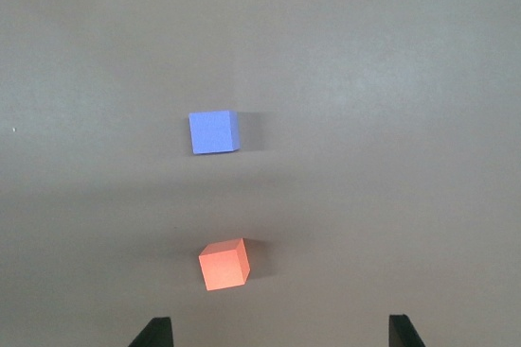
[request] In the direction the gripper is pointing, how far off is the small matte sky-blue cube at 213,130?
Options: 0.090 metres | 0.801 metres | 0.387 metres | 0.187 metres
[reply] 0.387 metres
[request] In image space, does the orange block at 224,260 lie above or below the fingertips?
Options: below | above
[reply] above
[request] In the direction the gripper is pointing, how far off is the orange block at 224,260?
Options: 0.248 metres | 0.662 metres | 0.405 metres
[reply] 0.405 metres
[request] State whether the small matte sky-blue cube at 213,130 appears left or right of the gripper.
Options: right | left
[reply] left
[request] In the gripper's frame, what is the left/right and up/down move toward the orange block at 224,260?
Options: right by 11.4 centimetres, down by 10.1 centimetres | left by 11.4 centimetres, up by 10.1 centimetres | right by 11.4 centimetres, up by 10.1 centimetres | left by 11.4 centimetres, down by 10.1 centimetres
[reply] left by 11.4 centimetres, down by 10.1 centimetres
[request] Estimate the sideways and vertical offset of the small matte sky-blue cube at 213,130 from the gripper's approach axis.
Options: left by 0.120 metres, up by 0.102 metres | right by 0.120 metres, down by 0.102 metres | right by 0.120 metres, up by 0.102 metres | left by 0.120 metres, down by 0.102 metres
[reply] left by 0.120 metres, up by 0.102 metres
